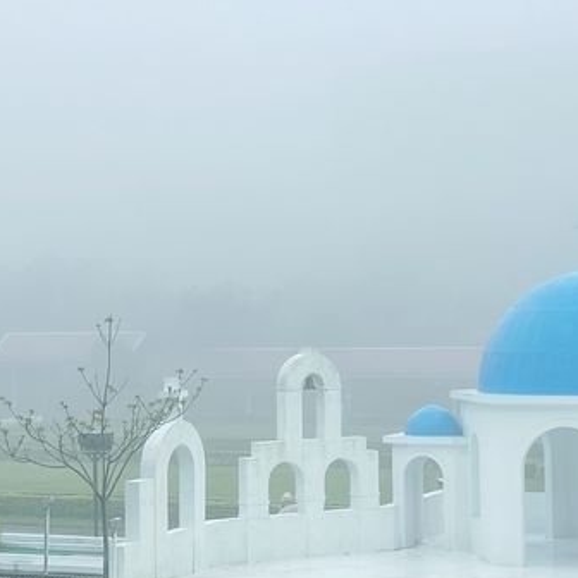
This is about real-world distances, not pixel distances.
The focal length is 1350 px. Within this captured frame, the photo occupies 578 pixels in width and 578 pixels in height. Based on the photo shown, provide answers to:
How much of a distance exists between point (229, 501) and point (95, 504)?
5181 mm

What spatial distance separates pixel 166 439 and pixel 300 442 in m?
3.86

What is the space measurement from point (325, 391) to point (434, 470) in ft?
53.0

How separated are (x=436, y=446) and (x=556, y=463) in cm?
315

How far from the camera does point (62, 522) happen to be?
120ft

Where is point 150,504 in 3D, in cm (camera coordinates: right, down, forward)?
(-214, 334, 2077)

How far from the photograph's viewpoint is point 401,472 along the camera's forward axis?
25.2 meters

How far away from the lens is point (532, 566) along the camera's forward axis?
22724 mm

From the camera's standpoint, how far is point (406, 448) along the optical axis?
25.0 metres

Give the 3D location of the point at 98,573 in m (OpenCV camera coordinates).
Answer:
(-3.22, 4.82, 22.71)

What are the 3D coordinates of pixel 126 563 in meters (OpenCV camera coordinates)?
(-2.46, 4.16, 20.30)

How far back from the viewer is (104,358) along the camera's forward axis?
66.2m

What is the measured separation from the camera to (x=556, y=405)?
72.9ft

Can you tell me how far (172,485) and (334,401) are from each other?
22.9 meters

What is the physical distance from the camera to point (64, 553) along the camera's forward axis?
99.1 ft

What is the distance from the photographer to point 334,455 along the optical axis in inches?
970

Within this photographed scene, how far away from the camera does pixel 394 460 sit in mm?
25514
